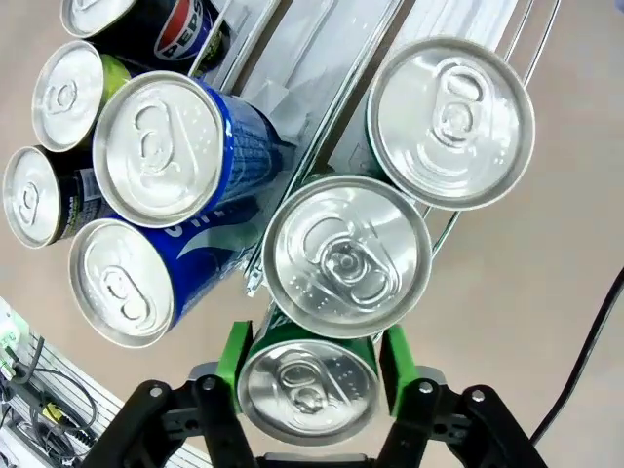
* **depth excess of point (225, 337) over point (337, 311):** 171 mm
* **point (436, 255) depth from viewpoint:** 242 mm
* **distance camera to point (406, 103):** 94 mm
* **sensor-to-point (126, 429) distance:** 79 mm
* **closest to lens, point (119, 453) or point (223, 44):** Point (119, 453)
